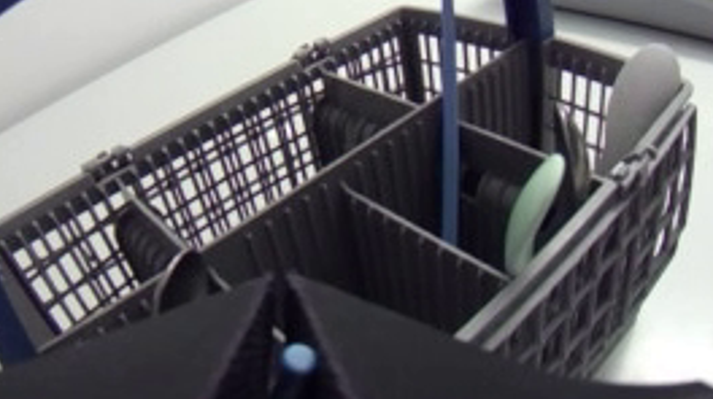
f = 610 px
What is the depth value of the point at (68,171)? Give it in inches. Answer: 17.4in
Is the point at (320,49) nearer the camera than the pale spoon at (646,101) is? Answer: No
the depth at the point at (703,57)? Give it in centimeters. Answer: 42.7cm
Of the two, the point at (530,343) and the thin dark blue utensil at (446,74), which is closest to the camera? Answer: The point at (530,343)
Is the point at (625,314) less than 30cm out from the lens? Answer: Yes
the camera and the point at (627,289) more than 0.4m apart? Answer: No
